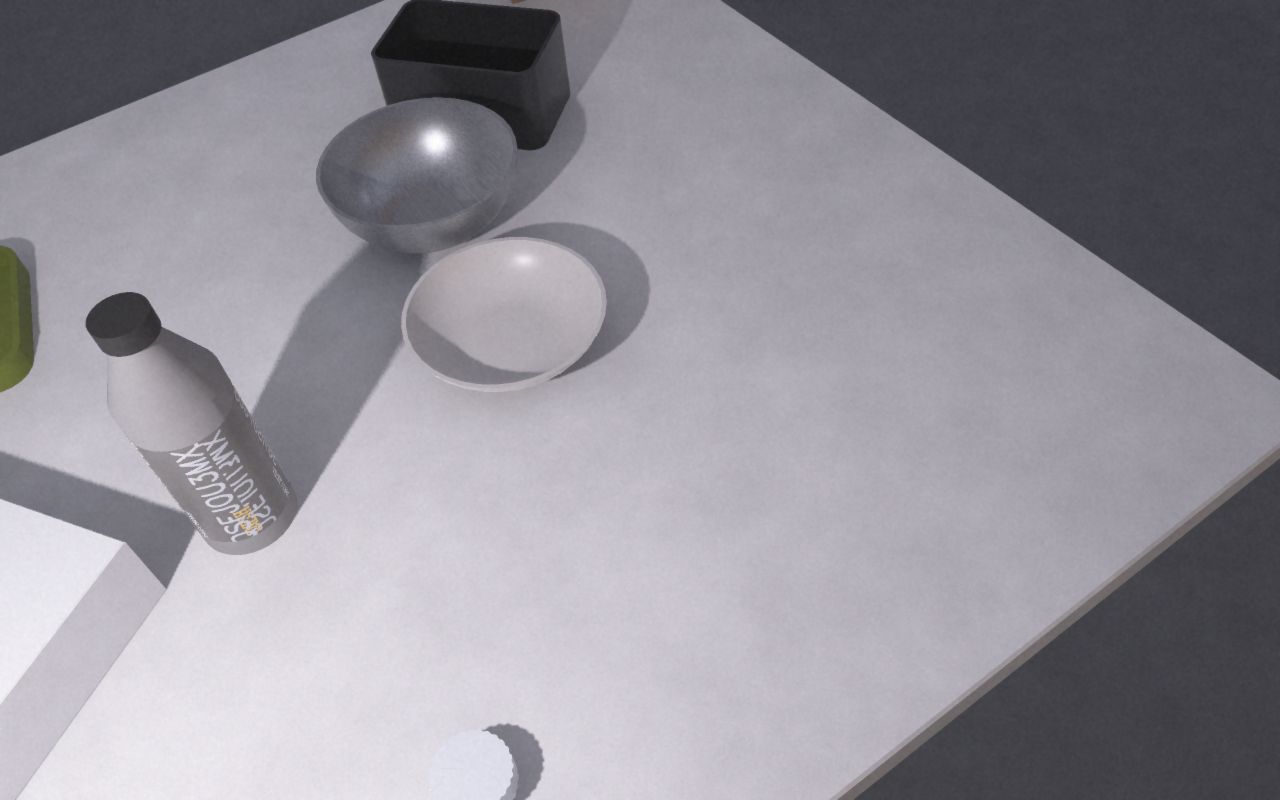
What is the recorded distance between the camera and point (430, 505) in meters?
0.630

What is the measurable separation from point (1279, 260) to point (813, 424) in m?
1.282

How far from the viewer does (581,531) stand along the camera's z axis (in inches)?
24.11

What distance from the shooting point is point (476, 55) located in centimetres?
87.7

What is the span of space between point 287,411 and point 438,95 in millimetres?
285

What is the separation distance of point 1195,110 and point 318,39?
1522 millimetres

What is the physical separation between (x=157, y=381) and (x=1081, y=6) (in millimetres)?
2000

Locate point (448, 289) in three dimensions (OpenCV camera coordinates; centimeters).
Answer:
(-13.1, -7.5, 71.8)

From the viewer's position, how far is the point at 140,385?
510mm

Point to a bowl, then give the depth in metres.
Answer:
(504, 314), 0.718 metres

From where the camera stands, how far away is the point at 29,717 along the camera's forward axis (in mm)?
530

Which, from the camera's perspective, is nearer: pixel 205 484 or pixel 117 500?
pixel 205 484

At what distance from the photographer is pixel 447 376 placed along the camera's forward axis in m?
0.665

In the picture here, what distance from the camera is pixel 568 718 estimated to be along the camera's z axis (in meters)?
0.543

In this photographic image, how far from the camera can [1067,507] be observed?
0.602 meters

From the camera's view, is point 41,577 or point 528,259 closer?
point 41,577

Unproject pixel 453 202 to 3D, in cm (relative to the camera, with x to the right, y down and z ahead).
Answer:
(-14.1, -14.9, 79.3)

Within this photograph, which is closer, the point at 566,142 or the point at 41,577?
the point at 41,577
